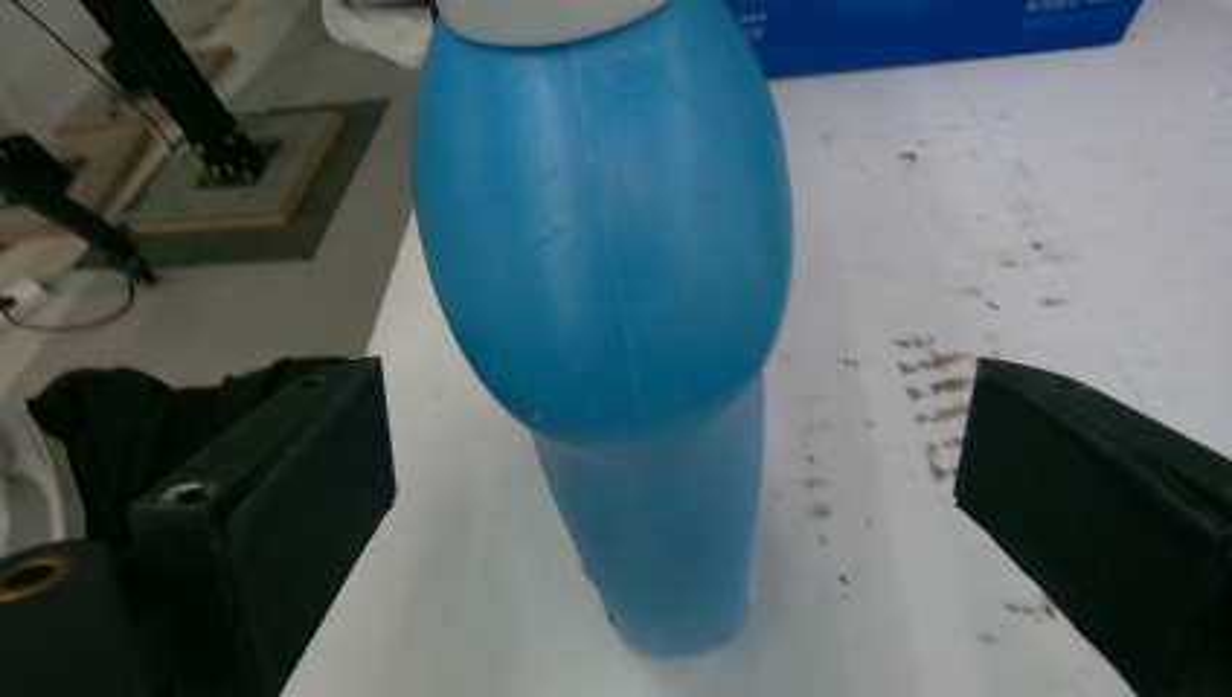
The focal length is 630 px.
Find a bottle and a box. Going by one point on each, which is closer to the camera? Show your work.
Bottle: pixel (605, 196), depth ≈ 7.0 cm
Box: pixel (809, 36), depth ≈ 34.4 cm
Compare the depths: 7.0 < 34.4
Closer to the camera: bottle
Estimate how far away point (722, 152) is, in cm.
7.2
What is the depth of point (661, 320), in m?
0.073
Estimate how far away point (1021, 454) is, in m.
0.082
